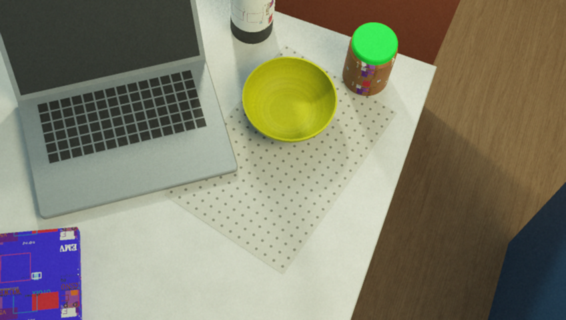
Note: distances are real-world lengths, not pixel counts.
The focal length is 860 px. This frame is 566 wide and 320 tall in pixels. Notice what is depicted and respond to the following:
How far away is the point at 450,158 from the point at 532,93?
0.30m

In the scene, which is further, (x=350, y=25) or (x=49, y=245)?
(x=350, y=25)

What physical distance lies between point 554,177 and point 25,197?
1.36 meters

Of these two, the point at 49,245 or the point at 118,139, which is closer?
the point at 49,245

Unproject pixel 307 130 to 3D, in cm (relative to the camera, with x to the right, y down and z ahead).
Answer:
(4.1, -5.0, 145.8)

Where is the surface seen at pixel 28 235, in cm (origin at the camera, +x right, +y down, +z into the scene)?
(-39.5, 11.7, 133.8)

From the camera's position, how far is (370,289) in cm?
204.2

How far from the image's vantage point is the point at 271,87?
1489 mm

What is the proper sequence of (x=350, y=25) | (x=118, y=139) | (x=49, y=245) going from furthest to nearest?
(x=350, y=25), (x=118, y=139), (x=49, y=245)

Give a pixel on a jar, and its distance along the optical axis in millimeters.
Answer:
(370,59), 1394 millimeters

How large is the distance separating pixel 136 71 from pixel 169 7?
127 mm

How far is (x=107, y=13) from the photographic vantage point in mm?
1404

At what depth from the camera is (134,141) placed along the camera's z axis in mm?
1428

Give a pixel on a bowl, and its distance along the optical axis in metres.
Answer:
[290, 99], 1.486 metres

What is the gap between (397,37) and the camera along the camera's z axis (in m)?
2.00

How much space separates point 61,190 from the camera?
4.550 feet

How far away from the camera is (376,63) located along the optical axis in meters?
1.40

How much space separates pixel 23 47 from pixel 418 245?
1095 millimetres

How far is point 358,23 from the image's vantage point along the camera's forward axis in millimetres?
2011

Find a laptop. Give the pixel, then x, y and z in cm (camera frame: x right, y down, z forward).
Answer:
[112, 99], at (-28.8, -10.2, 145.7)
